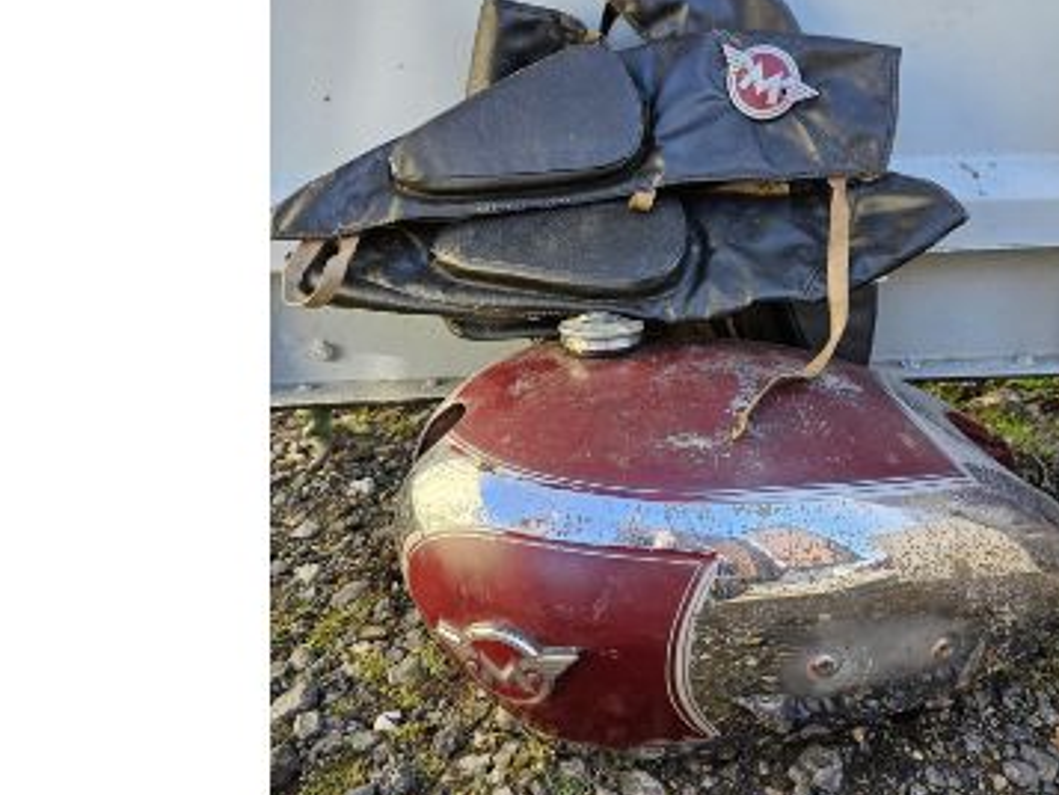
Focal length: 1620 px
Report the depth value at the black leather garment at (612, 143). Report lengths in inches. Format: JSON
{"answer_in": 50}
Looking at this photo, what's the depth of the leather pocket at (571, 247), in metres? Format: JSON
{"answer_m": 1.29}
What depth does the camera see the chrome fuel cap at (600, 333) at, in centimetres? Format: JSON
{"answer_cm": 127}
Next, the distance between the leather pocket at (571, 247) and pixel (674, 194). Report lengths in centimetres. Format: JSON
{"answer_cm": 10}
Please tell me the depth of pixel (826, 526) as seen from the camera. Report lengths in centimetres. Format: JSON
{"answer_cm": 116}
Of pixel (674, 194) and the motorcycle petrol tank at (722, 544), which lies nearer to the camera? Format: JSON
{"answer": "motorcycle petrol tank at (722, 544)"}
